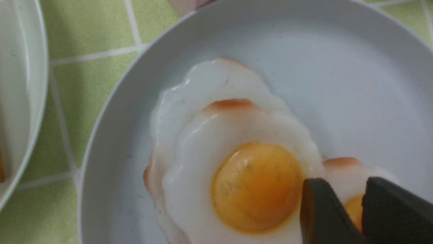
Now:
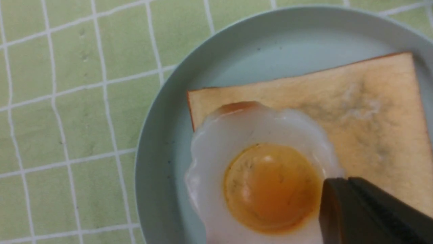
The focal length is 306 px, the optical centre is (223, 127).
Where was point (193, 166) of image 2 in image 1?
moved
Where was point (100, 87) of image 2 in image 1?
out of view
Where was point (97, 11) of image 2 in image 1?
out of view
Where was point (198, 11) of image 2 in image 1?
out of view
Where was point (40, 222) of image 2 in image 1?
out of view
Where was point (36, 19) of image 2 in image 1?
out of view
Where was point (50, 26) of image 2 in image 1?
out of view
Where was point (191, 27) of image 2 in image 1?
out of view
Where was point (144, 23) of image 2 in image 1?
out of view
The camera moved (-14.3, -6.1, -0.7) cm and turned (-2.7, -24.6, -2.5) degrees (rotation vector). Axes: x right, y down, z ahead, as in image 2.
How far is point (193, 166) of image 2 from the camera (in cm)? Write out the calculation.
Same point in image 1: it moved, so can't triangulate
Depth ≈ 14.6 cm
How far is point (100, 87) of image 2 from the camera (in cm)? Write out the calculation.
Same point in image 1: out of view, so can't triangulate
Depth ≈ 21.5 cm
